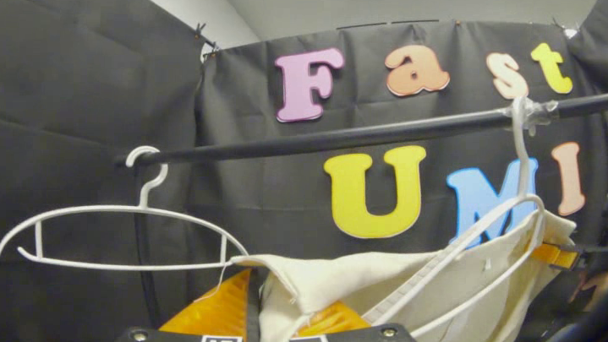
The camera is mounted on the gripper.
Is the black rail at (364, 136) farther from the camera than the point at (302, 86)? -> no
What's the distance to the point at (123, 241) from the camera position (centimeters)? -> about 70.8 cm
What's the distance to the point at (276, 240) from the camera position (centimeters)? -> about 89.2 cm
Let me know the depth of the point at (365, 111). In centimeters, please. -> about 97.3 cm
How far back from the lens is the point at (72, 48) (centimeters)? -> about 53.9 cm
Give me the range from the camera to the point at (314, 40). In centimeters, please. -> about 108.7 cm
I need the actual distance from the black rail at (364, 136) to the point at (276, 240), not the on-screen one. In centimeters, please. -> about 73.8 cm
